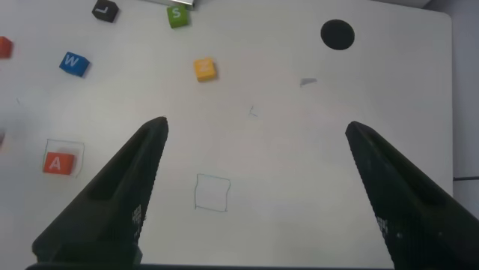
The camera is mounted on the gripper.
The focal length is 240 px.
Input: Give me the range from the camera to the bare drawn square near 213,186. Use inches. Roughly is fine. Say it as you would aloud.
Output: Fourteen inches.
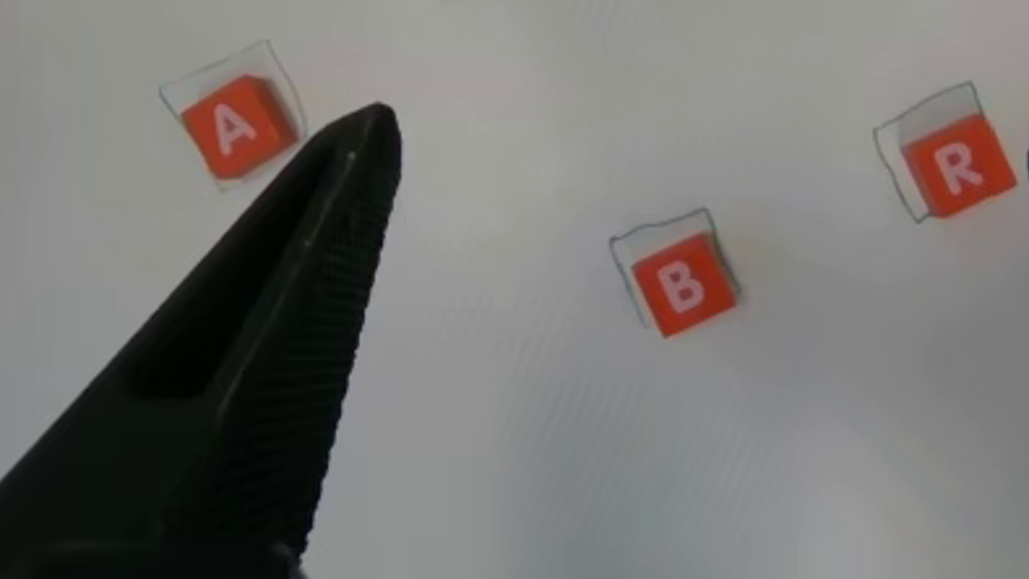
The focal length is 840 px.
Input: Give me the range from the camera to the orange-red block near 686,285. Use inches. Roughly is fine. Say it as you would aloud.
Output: Twelve inches.
